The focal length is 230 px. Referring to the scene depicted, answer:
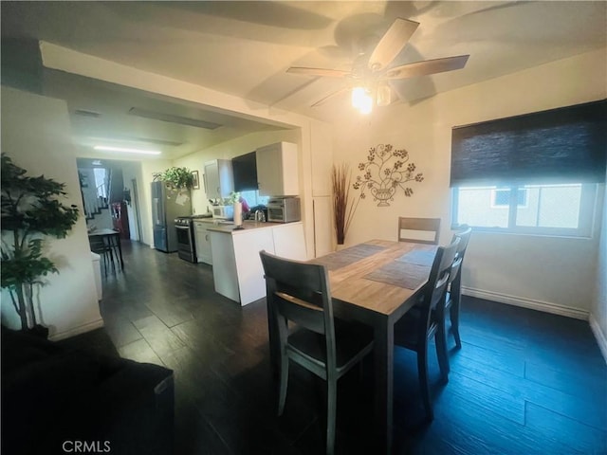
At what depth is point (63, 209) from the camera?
204cm

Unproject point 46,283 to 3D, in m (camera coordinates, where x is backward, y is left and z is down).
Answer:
(-2.11, 2.31, 0.51)

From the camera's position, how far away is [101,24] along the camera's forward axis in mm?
1477

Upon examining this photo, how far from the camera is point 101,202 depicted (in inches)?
300

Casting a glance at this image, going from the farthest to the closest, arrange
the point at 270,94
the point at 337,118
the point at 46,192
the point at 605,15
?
1. the point at 337,118
2. the point at 270,94
3. the point at 46,192
4. the point at 605,15

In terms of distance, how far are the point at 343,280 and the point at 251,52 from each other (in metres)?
1.86

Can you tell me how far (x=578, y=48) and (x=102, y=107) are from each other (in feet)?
15.3

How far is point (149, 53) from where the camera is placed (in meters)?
1.79

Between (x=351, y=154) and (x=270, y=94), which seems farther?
(x=351, y=154)

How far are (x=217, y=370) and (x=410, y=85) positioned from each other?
3.23 meters

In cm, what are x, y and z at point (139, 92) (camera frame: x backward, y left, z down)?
(-208, 146, -120)

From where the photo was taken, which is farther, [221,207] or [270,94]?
[221,207]

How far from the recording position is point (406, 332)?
1408mm

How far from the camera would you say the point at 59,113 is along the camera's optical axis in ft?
6.69

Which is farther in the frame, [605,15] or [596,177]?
[596,177]

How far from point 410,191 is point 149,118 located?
356cm

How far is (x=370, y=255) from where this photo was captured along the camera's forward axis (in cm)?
200

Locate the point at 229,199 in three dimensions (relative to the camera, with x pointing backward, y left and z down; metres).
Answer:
(-4.12, 1.29, -0.49)

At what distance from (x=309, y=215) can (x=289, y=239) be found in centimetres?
50

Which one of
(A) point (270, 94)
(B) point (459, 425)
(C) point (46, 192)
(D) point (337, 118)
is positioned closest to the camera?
(B) point (459, 425)

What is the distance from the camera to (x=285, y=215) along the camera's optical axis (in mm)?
3326

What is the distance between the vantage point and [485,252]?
104 inches

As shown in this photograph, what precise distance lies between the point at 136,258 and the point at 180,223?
1.30m
